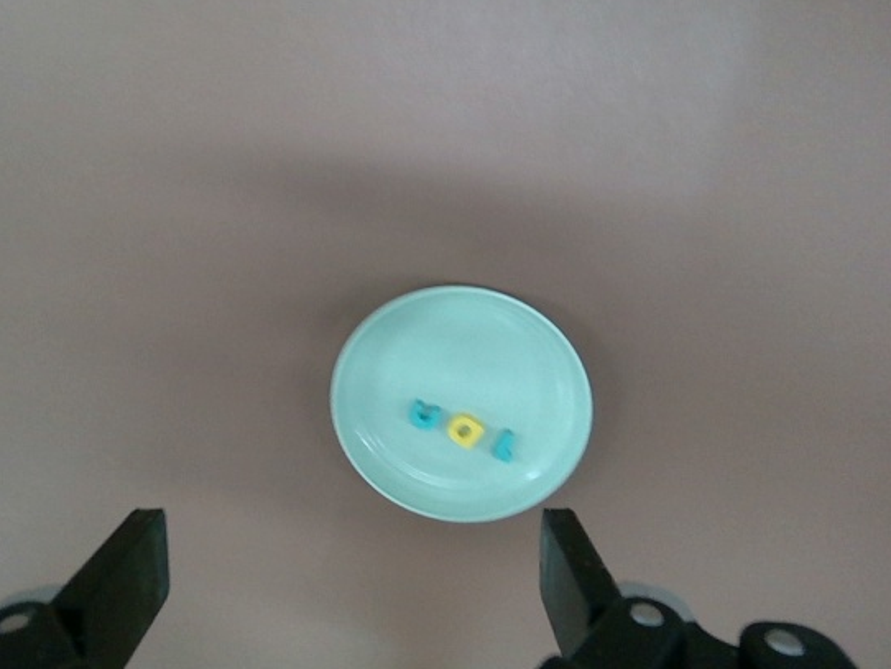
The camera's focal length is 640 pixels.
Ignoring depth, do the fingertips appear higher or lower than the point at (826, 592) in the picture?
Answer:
Higher
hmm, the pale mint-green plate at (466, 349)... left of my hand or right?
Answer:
Right
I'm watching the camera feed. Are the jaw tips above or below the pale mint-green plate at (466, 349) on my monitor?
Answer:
Below
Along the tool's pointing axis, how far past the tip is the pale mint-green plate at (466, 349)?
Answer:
Approximately 0.330 meters
